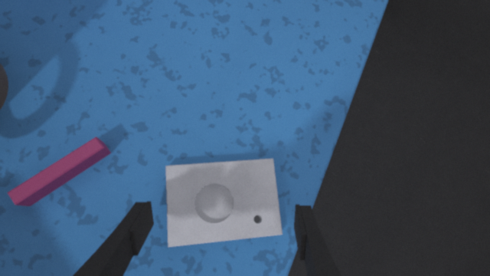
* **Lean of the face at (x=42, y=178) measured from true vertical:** 90°
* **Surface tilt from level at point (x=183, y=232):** 0°
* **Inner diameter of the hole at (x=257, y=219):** 0.2 inches
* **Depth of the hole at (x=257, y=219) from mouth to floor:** 0.3 inches
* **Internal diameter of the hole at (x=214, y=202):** 1.0 inches
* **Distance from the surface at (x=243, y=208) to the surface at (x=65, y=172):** 4.3 inches
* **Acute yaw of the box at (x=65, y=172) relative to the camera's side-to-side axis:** 39°
